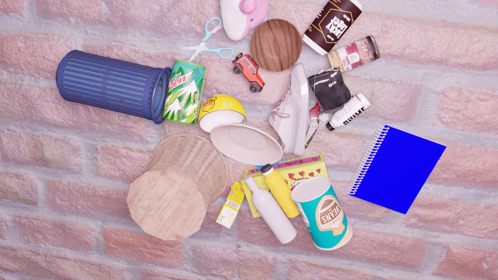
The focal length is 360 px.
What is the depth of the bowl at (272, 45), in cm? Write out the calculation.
Edge pixels: (275, 18), (275, 71)
Actual size ≈ 12.4 cm
Apparent size = 71 - 18 = 53 px
Distance from the camera = focal length × actual size / apparent size = 360 × 12.4 / 53 = 84.2 cm
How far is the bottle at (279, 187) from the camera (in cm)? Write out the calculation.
Edge pixels: (264, 165), (296, 216)
Actual size ≈ 14.8 cm
Apparent size = √((296 - 264)² + (216 - 165)²) = 60 px
Distance from the camera = focal length × actual size / apparent size = 360 × 14.8 / 60 = 88.8 cm
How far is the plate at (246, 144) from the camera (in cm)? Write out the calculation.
Edge pixels: (210, 132), (282, 156)
Actual size ≈ 19.2 cm
Apparent size = √((282 - 210)² + (156 - 132)²) = 76 px
Distance from the camera = focal length × actual size / apparent size = 360 × 19.2 / 76 = 90.9 cm
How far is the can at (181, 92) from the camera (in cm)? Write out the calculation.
Edge pixels: (190, 62), (178, 123)
Actual size ≈ 15.1 cm
Apparent size = √((190 - 178)² + (123 - 62)²) = 62 px
Distance from the camera = focal length × actual size / apparent size = 360 × 15.1 / 62 = 87.7 cm
